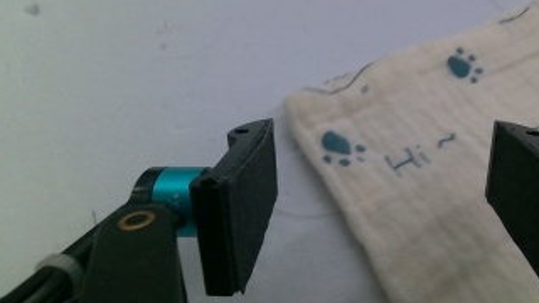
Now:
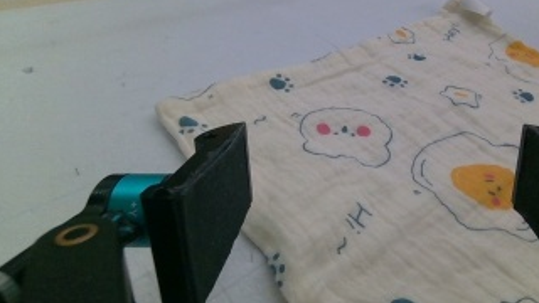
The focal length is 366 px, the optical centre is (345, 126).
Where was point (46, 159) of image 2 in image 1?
[52, 188]
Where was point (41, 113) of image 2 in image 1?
[48, 95]
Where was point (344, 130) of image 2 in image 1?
out of view
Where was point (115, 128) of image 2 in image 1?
[153, 133]
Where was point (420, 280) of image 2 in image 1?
out of view
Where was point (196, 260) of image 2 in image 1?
on the gripper
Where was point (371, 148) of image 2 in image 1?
out of view
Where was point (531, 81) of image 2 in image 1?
out of view
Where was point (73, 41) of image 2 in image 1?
out of view
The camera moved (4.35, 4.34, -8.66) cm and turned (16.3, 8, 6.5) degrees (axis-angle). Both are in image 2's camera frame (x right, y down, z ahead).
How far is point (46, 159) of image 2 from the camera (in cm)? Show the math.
Match in image 1: (52, 188)
Lens distortion: small
With the camera's turn undone = (52, 188) rotated by (-16.3, -8, -6.5) degrees = (-70, 370)
Disparity in y = 370 - 159 = 211 px
Pixels from centre = 370 - 126 = 244 px
Depth = (focal length · move down - pixels from centre · move ahead) / disparity = (366 · 4.34 - 244 · (-8.66)) / 211 = (1588.44 - (-2113.04)) / 211 = 3701.48 / 211 = 17.5 cm
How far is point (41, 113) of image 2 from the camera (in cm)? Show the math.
Match in image 1: (48, 95)
Lens distortion: small
With the camera's turn undone = (48, 95) rotated by (-16.3, -8, -6.5) degrees = (-56, 247)
Disparity in y = 247 - 113 = 134 px
Pixels from centre = 247 - 126 = 121 px
Depth = (focal length · move down - pixels from centre · move ahead) / disparity = (366 · 4.34 - 121 · (-8.66)) / 134 = (1588.44 - (-1047.86)) / 134 = 2636.3 / 134 = 19.7 cm
